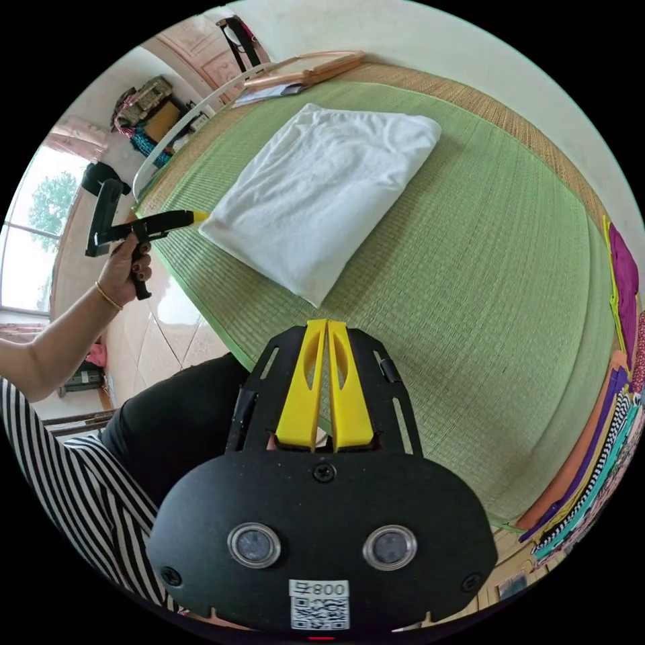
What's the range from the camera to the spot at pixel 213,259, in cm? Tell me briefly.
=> That's 28.5 cm.
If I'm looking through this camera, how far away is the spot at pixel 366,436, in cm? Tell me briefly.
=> Depth: 6.0 cm.
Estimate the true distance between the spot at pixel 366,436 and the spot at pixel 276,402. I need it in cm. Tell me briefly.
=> 3.7 cm
